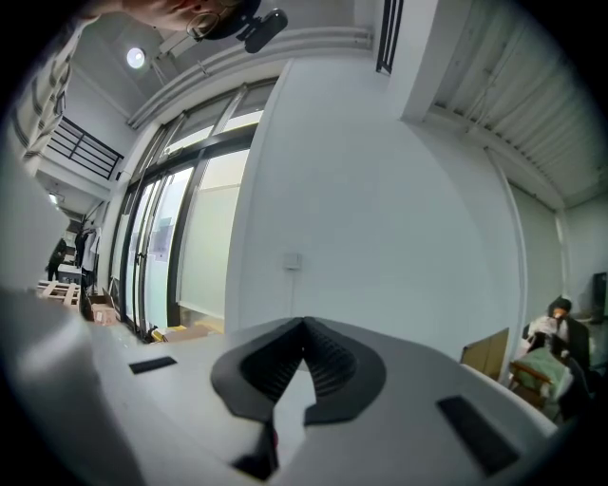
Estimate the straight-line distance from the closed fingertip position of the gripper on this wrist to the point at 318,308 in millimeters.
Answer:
610

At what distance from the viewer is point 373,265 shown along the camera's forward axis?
659mm

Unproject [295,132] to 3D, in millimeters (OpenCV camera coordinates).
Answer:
(-73, -778, 855)

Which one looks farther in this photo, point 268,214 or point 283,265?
point 268,214

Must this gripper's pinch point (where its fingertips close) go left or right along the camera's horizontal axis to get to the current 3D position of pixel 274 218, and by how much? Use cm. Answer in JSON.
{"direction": "left", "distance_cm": 16.8}

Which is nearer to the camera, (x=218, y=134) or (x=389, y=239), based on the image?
(x=389, y=239)

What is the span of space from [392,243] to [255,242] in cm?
72.0

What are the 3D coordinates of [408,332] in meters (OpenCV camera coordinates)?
(0.514, 0.452, 0.566)

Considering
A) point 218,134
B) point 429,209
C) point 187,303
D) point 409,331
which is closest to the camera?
point 409,331

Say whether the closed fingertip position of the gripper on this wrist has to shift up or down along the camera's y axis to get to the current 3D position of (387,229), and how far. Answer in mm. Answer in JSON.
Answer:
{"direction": "up", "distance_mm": 127}

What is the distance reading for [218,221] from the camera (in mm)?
1159

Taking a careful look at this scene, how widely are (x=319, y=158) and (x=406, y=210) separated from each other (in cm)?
58.1

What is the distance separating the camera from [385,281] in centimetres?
63.8

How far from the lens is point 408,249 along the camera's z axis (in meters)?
0.650

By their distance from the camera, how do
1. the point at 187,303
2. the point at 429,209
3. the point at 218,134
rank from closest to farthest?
the point at 429,209, the point at 187,303, the point at 218,134

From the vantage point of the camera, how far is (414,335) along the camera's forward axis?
55.6 cm

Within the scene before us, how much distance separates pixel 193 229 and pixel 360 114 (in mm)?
1784

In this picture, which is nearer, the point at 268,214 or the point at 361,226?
the point at 361,226

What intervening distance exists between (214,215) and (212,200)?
0.588 ft

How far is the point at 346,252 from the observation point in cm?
68.6

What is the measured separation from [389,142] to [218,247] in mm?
1519

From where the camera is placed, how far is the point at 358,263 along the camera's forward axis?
0.670 meters

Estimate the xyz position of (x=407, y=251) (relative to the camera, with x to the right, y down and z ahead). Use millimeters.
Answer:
(517, 39, 649)

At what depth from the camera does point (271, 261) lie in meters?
0.721

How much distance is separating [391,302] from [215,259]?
1.293 meters

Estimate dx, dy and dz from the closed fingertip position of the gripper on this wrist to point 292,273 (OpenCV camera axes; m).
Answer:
(-0.064, 0.098, 0.593)

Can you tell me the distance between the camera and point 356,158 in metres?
0.770
